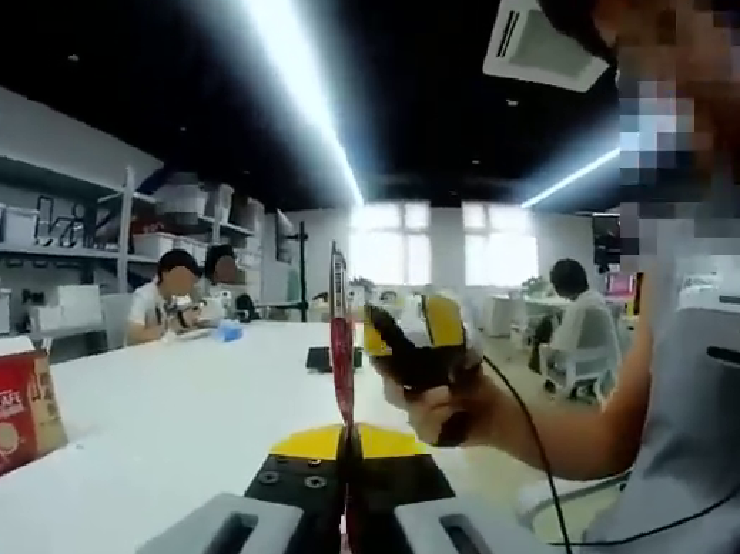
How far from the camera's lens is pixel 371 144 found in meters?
3.33

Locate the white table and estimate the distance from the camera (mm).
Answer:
(184, 426), 434 mm

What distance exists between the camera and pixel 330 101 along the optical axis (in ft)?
8.02

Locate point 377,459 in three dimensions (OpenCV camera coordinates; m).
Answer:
(0.003, 0.056, 0.081)

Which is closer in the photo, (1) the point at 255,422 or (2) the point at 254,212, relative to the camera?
(1) the point at 255,422

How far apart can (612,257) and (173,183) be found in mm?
4792

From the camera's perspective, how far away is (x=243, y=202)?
4.29 meters

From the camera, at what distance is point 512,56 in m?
1.47

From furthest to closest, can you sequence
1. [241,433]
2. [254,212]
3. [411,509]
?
[254,212] → [241,433] → [411,509]

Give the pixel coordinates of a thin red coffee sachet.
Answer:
(340,326)

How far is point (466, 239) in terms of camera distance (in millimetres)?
4848

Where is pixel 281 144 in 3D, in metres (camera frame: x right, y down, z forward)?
(-1.026, -1.564, 3.192)

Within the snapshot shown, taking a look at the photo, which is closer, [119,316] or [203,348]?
[203,348]

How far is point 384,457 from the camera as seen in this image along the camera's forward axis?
0.267ft

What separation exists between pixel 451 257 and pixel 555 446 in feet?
15.66

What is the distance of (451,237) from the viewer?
16.023 feet

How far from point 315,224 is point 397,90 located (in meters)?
3.13

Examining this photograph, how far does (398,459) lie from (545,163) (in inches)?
175.08

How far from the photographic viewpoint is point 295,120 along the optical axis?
2.71m
